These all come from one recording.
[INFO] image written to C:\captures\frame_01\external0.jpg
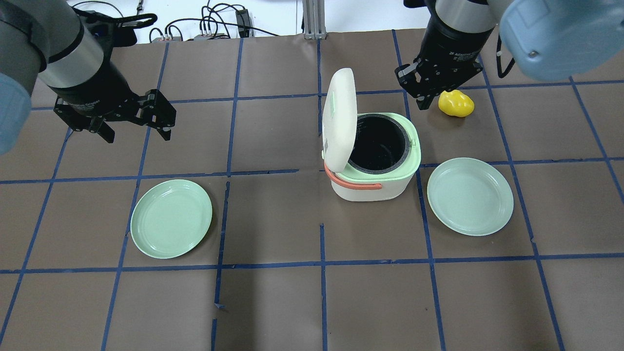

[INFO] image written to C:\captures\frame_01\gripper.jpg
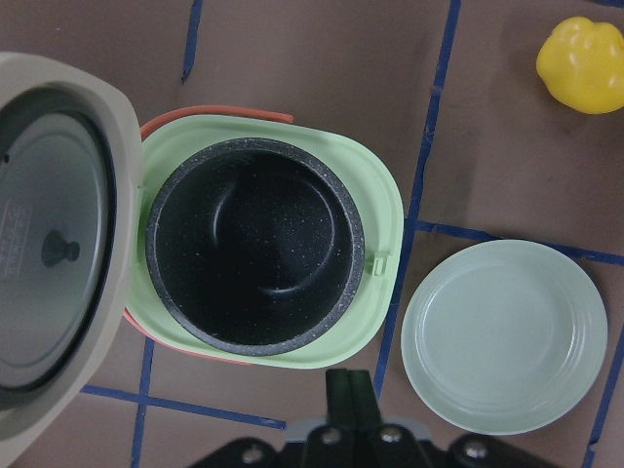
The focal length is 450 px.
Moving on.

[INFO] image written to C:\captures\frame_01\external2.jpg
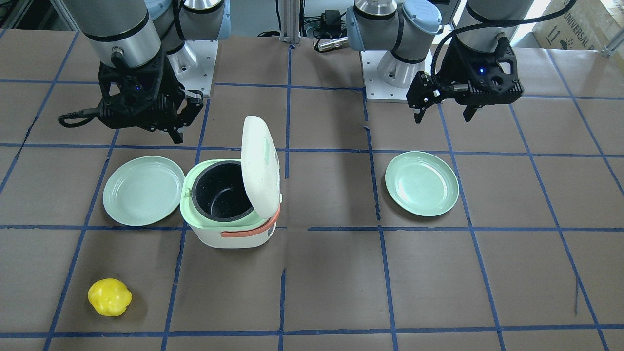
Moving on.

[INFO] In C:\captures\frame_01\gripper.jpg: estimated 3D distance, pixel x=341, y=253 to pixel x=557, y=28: 0.281 m
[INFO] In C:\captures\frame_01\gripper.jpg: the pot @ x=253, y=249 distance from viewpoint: 0.396 m
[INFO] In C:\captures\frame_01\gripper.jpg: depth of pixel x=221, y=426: 0.492 m
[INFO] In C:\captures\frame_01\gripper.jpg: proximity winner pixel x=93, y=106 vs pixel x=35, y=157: pixel x=35, y=157
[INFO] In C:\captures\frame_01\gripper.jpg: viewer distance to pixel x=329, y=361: 0.317 m
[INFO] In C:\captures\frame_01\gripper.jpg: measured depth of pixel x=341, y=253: 0.338 m
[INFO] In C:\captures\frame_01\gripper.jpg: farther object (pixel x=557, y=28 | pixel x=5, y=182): pixel x=557, y=28
